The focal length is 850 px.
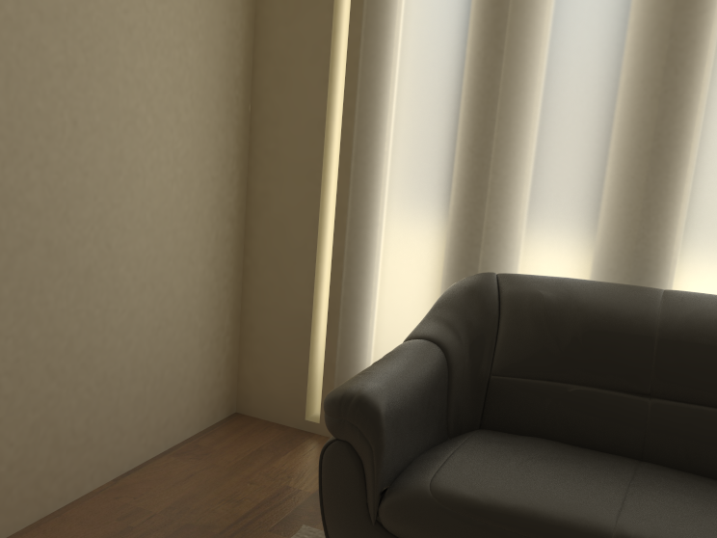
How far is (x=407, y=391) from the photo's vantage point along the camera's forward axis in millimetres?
2480

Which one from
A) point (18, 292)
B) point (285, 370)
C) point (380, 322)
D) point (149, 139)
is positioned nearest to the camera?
point (18, 292)

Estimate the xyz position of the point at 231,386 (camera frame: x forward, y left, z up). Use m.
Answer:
(3.74, 0.55, -0.51)

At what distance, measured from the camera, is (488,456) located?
245 cm

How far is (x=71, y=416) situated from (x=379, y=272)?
1.25 m

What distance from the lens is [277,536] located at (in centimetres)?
280

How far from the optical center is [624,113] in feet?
9.45

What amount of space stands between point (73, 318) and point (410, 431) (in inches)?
45.8

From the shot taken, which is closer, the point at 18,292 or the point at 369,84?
the point at 18,292

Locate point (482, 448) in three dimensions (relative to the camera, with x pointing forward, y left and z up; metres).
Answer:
(2.50, -0.37, -0.53)

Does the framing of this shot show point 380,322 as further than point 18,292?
Yes

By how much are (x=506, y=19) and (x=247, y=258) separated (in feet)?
4.74

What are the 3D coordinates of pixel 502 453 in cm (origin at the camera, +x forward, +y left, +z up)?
(247, -42, -54)

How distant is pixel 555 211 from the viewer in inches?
119

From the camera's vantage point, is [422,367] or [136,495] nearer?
[422,367]

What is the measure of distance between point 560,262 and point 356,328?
0.88m

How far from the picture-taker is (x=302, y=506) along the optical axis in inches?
118

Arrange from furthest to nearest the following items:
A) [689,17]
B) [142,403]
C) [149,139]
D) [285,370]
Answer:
[285,370] → [142,403] → [149,139] → [689,17]

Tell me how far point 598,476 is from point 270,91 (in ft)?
6.57

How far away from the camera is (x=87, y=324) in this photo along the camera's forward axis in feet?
9.37

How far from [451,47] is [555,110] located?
17.6 inches

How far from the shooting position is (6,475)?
2.64 metres

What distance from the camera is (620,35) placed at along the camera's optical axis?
2846 mm
